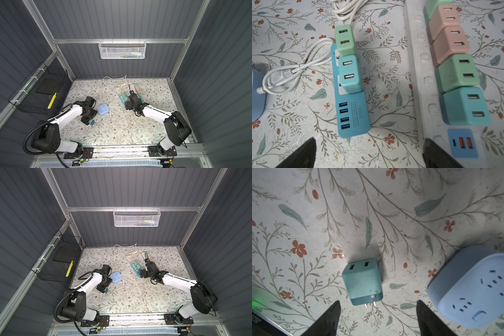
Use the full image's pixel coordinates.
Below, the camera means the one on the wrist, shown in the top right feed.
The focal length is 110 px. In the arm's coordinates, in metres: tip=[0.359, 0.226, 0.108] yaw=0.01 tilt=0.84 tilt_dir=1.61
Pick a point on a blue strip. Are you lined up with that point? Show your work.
Blue strip: pixel (354, 115)
Spot straight below the gripper: (371, 135)
Error right in the picture ≈ -0.026 m
Error up in the picture ≈ 0.028 m
Picture right, in the arm's axes = (cos(yaw), sin(yaw)) = (cos(0.01), sin(0.01)) = (1.000, 0.010)
Picture up, in the arm's axes = (-sin(yaw), cos(yaw)) = (-0.010, 1.000)
Move = error right * picture right + error up * picture up = -0.026 * (1.000, 0.010) + 0.028 * (-0.010, 1.000) = (-0.026, 0.028) m
New position = tip + move = (0.359, 0.226) + (-0.026, 0.028) = (0.333, 0.254) m
Length of the move = sqrt((-0.026)^2 + 0.028^2) = 0.038 m
Lined up (within 0.02 m)? 0.038 >= 0.02, so no
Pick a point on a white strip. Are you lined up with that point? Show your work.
White strip: pixel (421, 72)
Spot straight below the gripper: (371, 135)
Error right in the picture ≈ 0.088 m
Error up in the picture ≈ 0.094 m
Picture right, in the arm's axes = (cos(yaw), sin(yaw)) = (cos(0.01), sin(0.01)) = (1.000, 0.010)
Picture up, in the arm's axes = (-sin(yaw), cos(yaw)) = (-0.010, 1.000)
Move = error right * picture right + error up * picture up = 0.088 * (1.000, 0.010) + 0.094 * (-0.010, 1.000) = (0.087, 0.095) m
New position = tip + move = (0.359, 0.226) + (0.087, 0.095) = (0.446, 0.321) m
Length of the move = sqrt(0.087^2 + 0.095^2) = 0.129 m
Lined up (within 0.02 m)? 0.129 >= 0.02, so no
